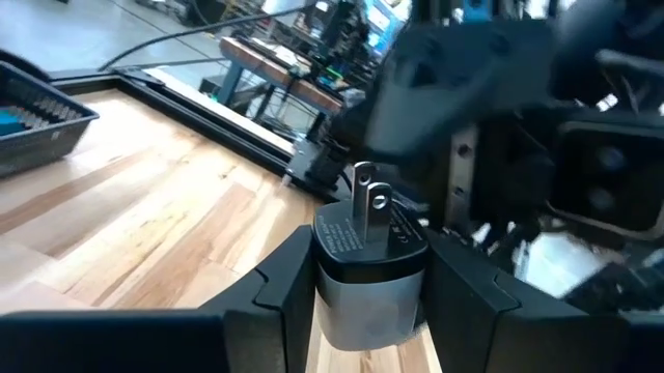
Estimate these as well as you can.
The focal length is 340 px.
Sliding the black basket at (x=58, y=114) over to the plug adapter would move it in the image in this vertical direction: down.
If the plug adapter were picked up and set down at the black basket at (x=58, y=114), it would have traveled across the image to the left.
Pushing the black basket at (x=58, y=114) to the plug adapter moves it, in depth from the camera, closer
